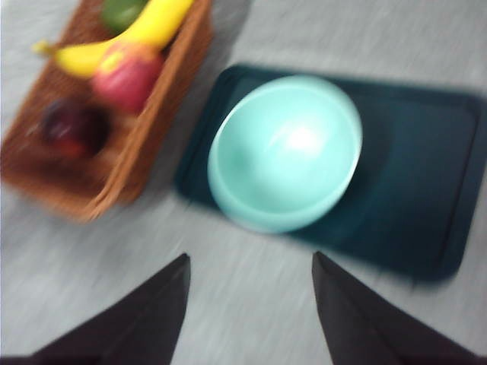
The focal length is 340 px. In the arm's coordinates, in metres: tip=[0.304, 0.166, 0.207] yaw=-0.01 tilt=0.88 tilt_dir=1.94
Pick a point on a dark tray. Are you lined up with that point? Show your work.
Dark tray: pixel (401, 218)
Where the gripper would land if it went straight down: (340, 306)
Offset right in the image ≈ 0.054 m
Offset up in the image ≈ 0.065 m
Image right, in the arm's axes = (cos(yaw), sin(yaw)) = (cos(-0.01), sin(-0.01)) = (1.000, -0.010)
Image up, in the arm's axes = (-sin(yaw), cos(yaw)) = (0.010, 1.000)
Move = offset right · image right + offset up · image up = 0.054 · (1.000, -0.010) + 0.065 · (0.010, 1.000) = (0.055, 0.064) m
Target = tip + move = (0.304, 0.166) + (0.055, 0.064) = (0.359, 0.230) m
Length of the move = √(0.055² + 0.064²) = 0.084 m
Lined up (within 0.02 m)? 0.084 ≥ 0.02, so no
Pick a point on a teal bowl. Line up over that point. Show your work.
Teal bowl: pixel (284, 152)
Where the gripper would land if it went straight down: (340, 306)
Offset right in the image ≈ -0.035 m
Offset up in the image ≈ 0.137 m
Image right, in the arm's axes = (cos(yaw), sin(yaw)) = (cos(-0.01), sin(-0.01)) = (1.000, -0.010)
Image up, in the arm's axes = (-sin(yaw), cos(yaw)) = (0.010, 1.000)
Move = offset right · image right + offset up · image up = -0.035 · (1.000, -0.010) + 0.137 · (0.010, 1.000) = (-0.034, 0.137) m
Target = tip + move = (0.304, 0.166) + (-0.034, 0.137) = (0.270, 0.303) m
Length of the move = √((-0.034)² + 0.137²) = 0.141 m
Lined up to begin with (within 0.02 m)? 0.141 ≥ 0.02, so no
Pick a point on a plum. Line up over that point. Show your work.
Plum: pixel (74, 127)
Where the gripper would land if it went straight down: (340, 306)
Offset right in the image ≈ -0.249 m
Offset up in the image ≈ 0.180 m
Image right, in the arm's axes = (cos(yaw), sin(yaw)) = (cos(-0.01), sin(-0.01)) = (1.000, -0.010)
Image up, in the arm's axes = (-sin(yaw), cos(yaw)) = (0.010, 1.000)
Move = offset right · image right + offset up · image up = -0.249 · (1.000, -0.010) + 0.180 · (0.010, 1.000) = (-0.247, 0.182) m
Target = tip + move = (0.304, 0.166) + (-0.247, 0.182) = (0.057, 0.348) m
Length of the move = √((-0.247)² + 0.182²) = 0.307 m
Lined up to begin with (within 0.02 m)? 0.307 ≥ 0.02, so no
